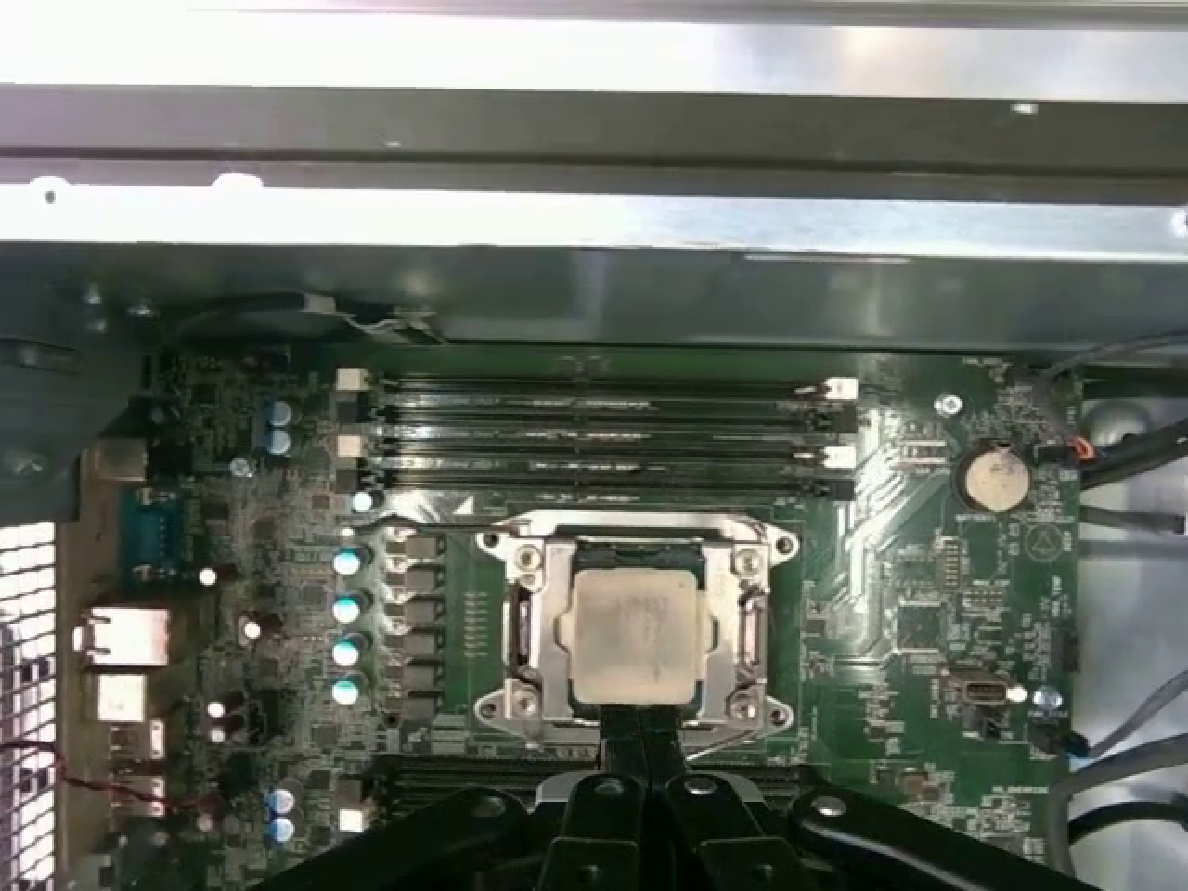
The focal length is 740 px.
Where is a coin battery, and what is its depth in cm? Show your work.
Pixel: (992, 477)
Edge pixels: (967, 452), (1020, 506)
Size in pixels = √((1020 − 967)² + (506 − 452)²) = 76 px
True size ≈ 2.4 cm
Depth = focal length × true size / size in pixels = 740 × 2.4 / 76 = 23.4 cm
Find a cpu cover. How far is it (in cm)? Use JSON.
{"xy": [526, 633], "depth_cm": 23.2}
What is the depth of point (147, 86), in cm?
8.7
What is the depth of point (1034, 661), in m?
0.24
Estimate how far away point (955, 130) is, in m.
0.09
